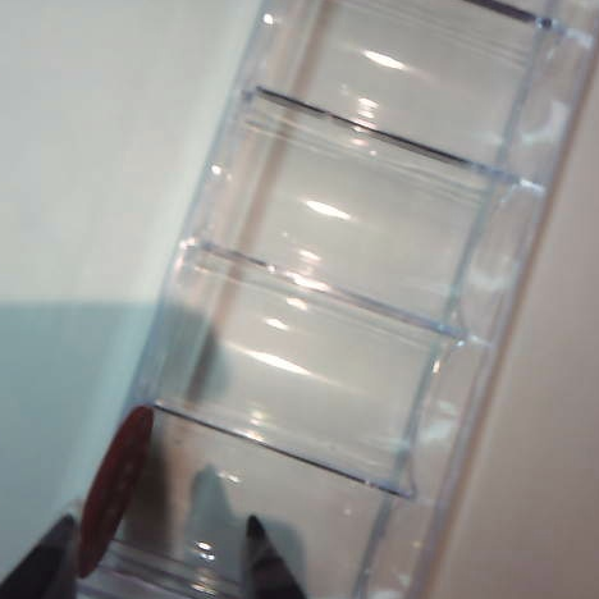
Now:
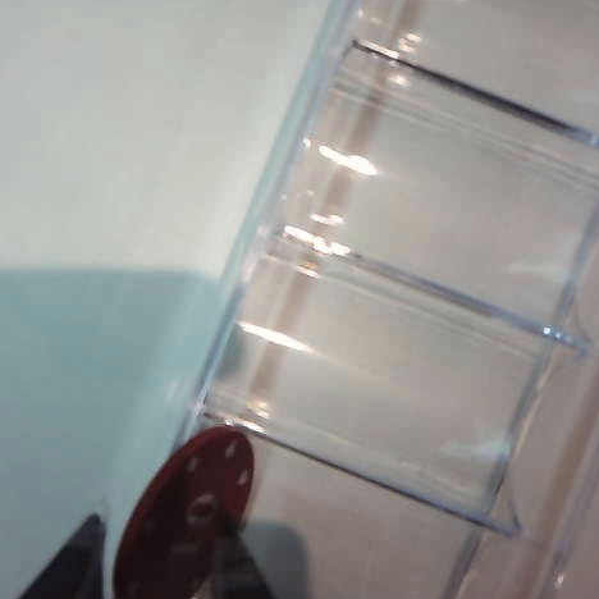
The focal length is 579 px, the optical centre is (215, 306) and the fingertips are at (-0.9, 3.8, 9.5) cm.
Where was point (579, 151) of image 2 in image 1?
[459, 171]
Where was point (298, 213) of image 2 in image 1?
[223, 232]
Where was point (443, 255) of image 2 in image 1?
[348, 263]
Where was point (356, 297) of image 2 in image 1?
[276, 301]
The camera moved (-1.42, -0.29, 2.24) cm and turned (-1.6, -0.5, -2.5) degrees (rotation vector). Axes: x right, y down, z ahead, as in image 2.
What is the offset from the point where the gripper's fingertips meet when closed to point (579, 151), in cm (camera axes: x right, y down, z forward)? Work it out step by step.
In image 1: (459, 171)
Lens distortion: small
With the camera's turn undone = (459, 171) rotated by (1.6, 0.5, 2.5) degrees = (473, 164)
Parallax in x = 473 − 579 = -106 px
Pixels from centre = 473 − 215 = 258 px
Depth = (focal length × move right − pixels from centre × move ahead) ÷ parallax = (579 × (-1.42) − 258 × 2.24) ÷ (-106) = (-822.18 − 577.92) ÷ (-106) = -1400.1 ÷ (-106) = 13.2 cm
Right of the camera = (x − centre x) × depth ÷ focal length = (579 − 215) × 13.2 ÷ 579 = 8.3 cm
Down from the camera = (y − centre y) × depth ÷ focal length = (151 − 306) × 13.2 ÷ 579 = -3.5 cm
Offset = (right, down, depth) − fingertips = (8.3, -3.5, 13.2) − (-0.9, 3.8, 9.5) = (9.2, -7.3, 3.7) cm
Is that point where the fingertips would close? no
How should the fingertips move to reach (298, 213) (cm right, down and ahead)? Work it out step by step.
In image 1: (223, 232)
Lens distortion: small
With the camera's turn undone = (223, 232) rotated by (1.6, 0.5, 2.5) degrees = (232, 216)
Parallax in x = 232 − 298 = -66 px
Pixels from centre = 232 − 215 = 17 px
Depth = (focal length × move right − pixels from centre × move ahead) ÷ parallax = (579 × (-1.42) − 17 × 2.24) ÷ (-66) = (-822.18 − 38.08) ÷ (-66) = -860.26 ÷ (-66) = 13.0 cm
Right of the camera = (x − centre x) × depth ÷ focal length = (298 − 215) × 13.0 ÷ 579 = 1.9 cm
Down from the camera = (y − centre y) × depth ÷ focal length = (213 − 306) × 13.0 ÷ 579 = -2.1 cm
Offset = (right, down, depth) − fingertips = (1.9, -2.1, 13.0) − (-0.9, 3.8, 9.5) = (2.8, -5.9, 3.5) cm
Is that point where the fingertips would close? no
